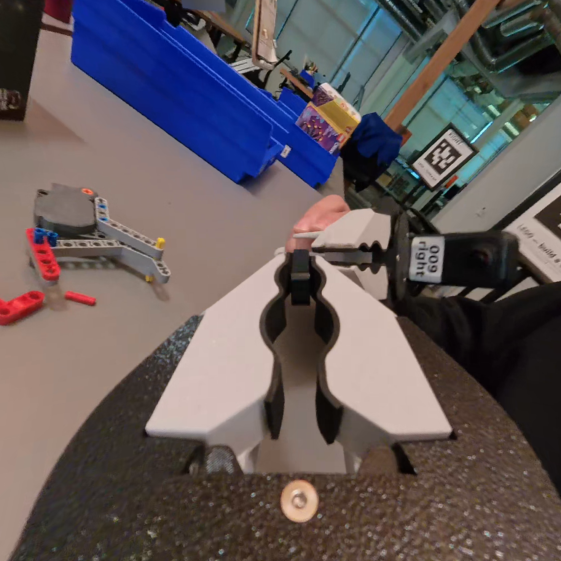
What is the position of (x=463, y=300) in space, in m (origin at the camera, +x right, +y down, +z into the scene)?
(0.257, 0.027, 0.409)

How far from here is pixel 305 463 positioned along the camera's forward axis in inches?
7.97

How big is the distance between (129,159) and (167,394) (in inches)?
13.82

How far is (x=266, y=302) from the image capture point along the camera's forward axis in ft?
0.34

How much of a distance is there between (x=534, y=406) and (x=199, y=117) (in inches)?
20.21

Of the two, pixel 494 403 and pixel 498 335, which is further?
pixel 498 335

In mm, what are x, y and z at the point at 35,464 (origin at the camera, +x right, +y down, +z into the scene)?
(-102, 77, 134)

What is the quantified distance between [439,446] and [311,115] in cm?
92.5

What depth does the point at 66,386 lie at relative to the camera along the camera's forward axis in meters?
0.16

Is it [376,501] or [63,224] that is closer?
[376,501]

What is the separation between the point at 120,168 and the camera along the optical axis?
33.1 cm

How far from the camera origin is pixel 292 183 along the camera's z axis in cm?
68.1

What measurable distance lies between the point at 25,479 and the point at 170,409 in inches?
4.36

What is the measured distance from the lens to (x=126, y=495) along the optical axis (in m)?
0.06

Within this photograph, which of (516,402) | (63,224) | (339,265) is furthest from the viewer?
(516,402)

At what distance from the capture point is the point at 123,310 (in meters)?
0.21

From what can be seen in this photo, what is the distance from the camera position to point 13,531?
117 millimetres
